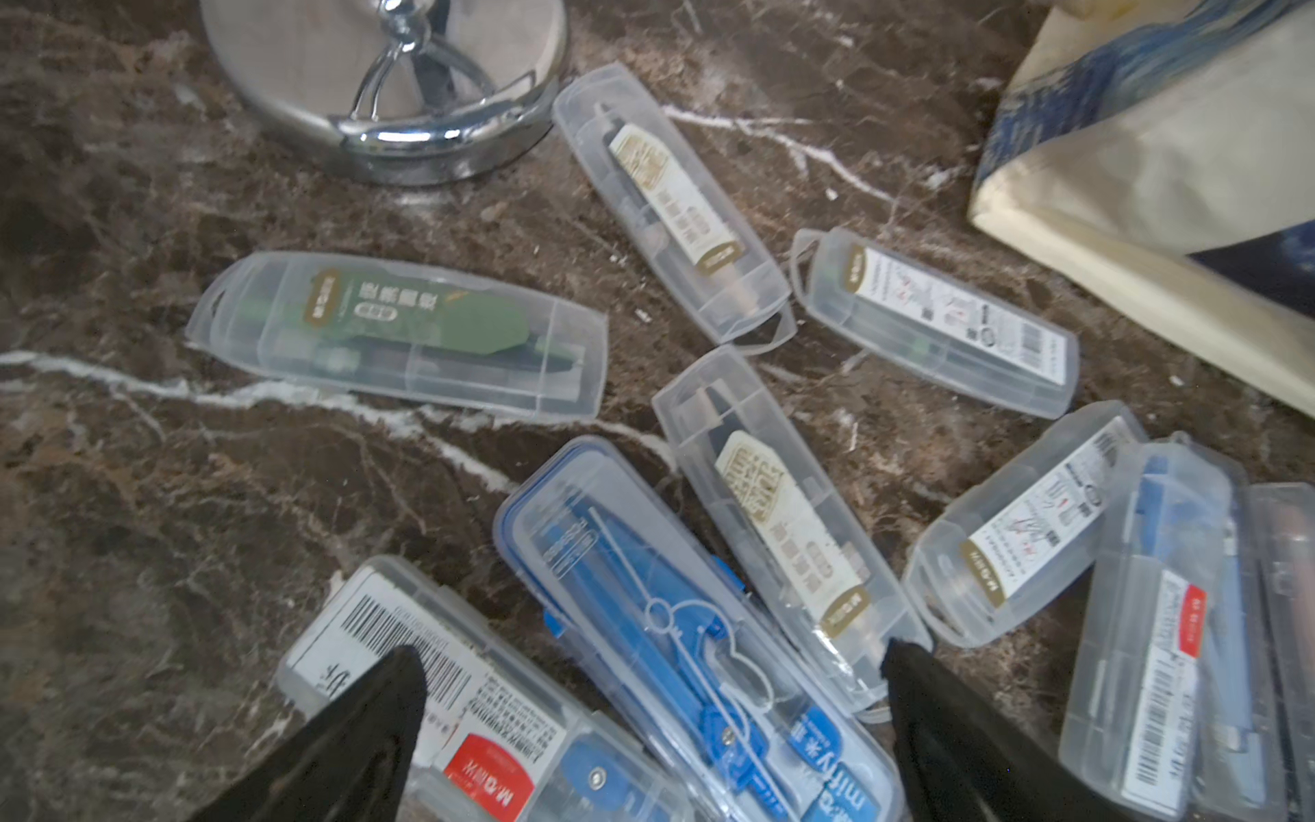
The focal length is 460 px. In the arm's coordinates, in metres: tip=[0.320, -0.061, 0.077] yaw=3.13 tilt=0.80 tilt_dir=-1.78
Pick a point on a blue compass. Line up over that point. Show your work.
Blue compass: pixel (682, 640)
Spot straight below the gripper: (619, 634)
Error right in the image ≈ 0.021 m
Error up in the image ≈ -0.002 m
Image right, in the arm's axes = (cos(yaw), sin(yaw)) = (cos(3.13), sin(3.13)) = (-1.000, 0.012)
Image up, in the arm's axes = (-sin(yaw), cos(yaw)) = (-0.012, -1.000)
Move = error right * image right + error up * image up = 0.021 * (-1.000, 0.012) + (-0.002) * (-0.012, -1.000) = (-0.021, 0.002) m
Goal = tip + move = (0.320, -0.061) + (-0.021, 0.002) = (0.299, -0.059) m
Length of the move = sqrt((-0.021)^2 + 0.002^2) = 0.021 m
Already lined up (within 0.02 m)? 0.021 >= 0.02, so no
